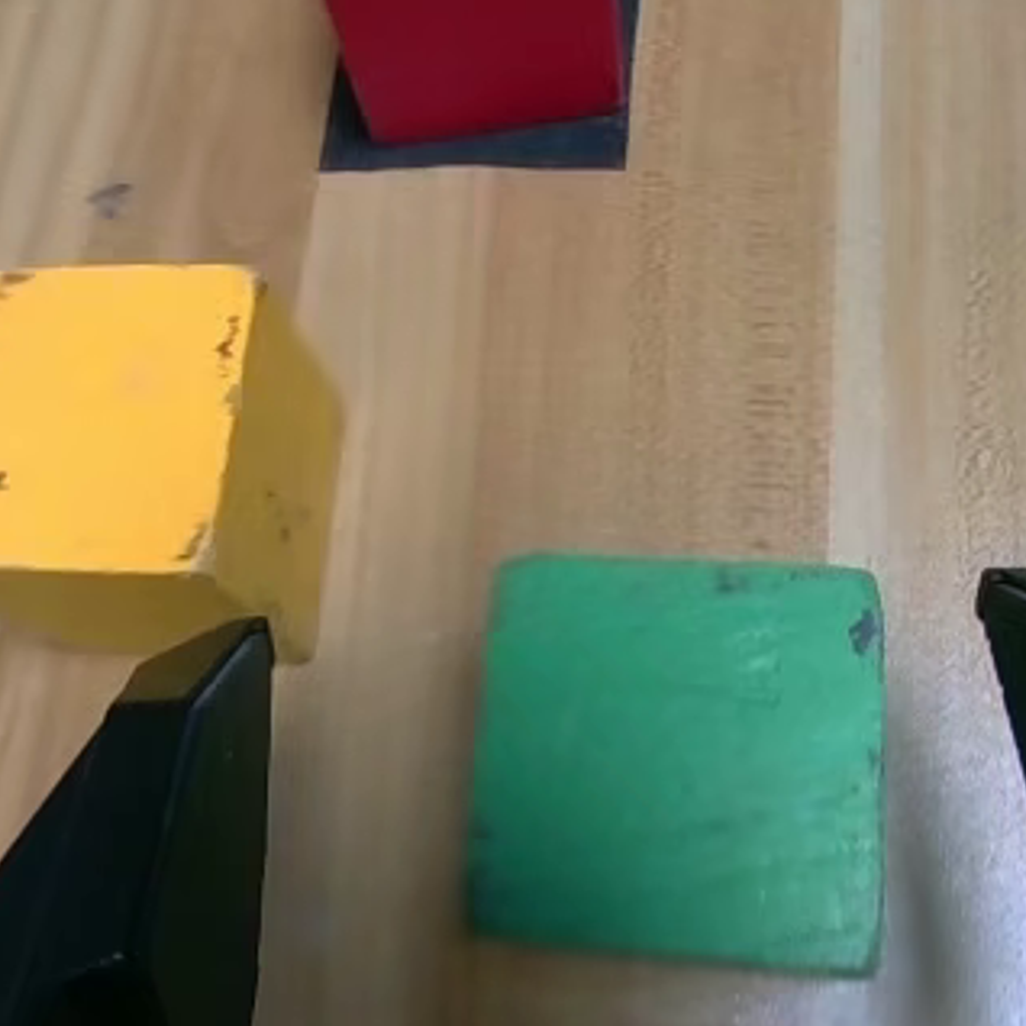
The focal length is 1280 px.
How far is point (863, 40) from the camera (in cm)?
20.0
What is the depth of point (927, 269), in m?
0.187
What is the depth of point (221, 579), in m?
0.144
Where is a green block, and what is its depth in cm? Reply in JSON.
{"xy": [675, 763], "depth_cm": 13.1}
